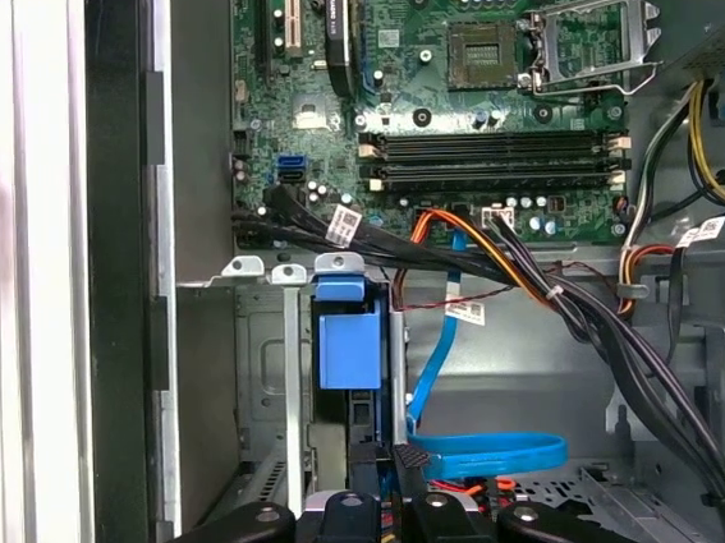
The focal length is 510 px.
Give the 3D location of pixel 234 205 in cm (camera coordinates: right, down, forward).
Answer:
(-7.9, -4.1, 31.0)

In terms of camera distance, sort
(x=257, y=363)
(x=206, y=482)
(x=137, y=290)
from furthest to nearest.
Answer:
1. (x=257, y=363)
2. (x=206, y=482)
3. (x=137, y=290)

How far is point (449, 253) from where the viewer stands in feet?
0.88

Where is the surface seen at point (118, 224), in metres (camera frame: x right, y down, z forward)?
(-0.080, -0.016, 0.164)

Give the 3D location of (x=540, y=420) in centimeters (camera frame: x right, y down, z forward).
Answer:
(11.6, 9.8, 33.3)

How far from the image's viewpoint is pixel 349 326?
17.8 centimetres

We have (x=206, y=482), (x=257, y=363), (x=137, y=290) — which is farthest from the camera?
(x=257, y=363)

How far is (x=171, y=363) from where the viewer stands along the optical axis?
0.17 metres

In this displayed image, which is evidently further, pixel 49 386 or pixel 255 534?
pixel 49 386

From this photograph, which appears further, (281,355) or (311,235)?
(281,355)

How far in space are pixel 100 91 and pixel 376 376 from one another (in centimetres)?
13.3

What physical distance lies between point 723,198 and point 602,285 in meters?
0.08

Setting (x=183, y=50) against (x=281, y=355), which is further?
(x=281, y=355)

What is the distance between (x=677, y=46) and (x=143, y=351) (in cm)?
30.3

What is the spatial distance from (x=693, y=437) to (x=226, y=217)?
0.25 metres

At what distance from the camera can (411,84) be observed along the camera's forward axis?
12.60 inches

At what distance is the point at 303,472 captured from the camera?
0.18 m

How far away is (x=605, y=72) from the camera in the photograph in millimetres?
300

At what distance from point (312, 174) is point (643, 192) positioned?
7.99 inches

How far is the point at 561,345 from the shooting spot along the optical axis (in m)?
0.33

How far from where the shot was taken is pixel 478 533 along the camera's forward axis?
105 mm

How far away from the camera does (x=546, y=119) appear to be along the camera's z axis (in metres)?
0.32

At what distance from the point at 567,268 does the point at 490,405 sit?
0.10 metres
